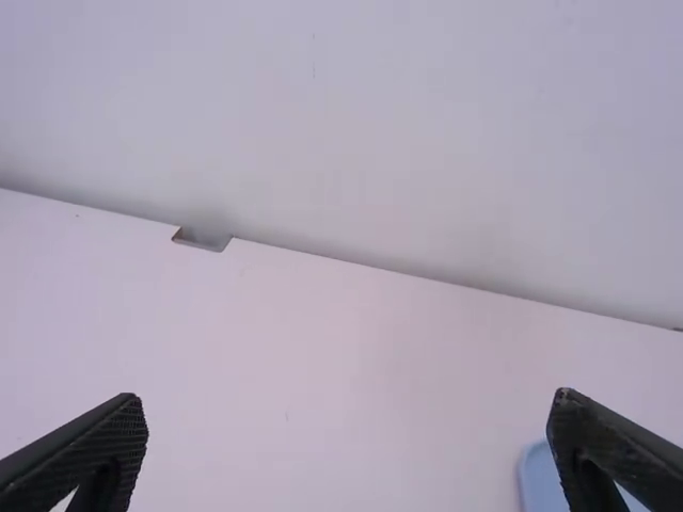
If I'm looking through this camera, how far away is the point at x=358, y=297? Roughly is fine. The depth is 0.45 metres.
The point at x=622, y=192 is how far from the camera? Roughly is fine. It's roughly 0.40 metres from the lens.
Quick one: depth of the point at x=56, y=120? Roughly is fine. 0.48 metres, roughly.
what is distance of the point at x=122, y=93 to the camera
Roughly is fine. 0.44 metres or so.
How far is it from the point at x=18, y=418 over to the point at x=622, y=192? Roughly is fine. It comes to 0.55 metres.
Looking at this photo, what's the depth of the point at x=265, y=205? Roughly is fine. Around 0.49 metres.
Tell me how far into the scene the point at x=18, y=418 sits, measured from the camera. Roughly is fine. Depth: 0.31 metres.
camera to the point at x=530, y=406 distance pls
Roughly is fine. Close to 0.37 metres.
